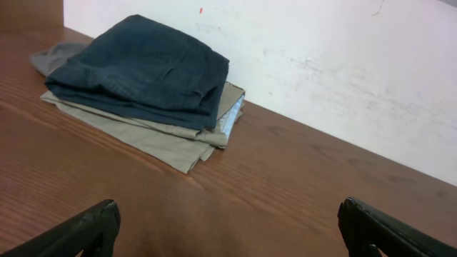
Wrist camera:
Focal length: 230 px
- jaw tip to the navy fabric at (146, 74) distance: 371 mm
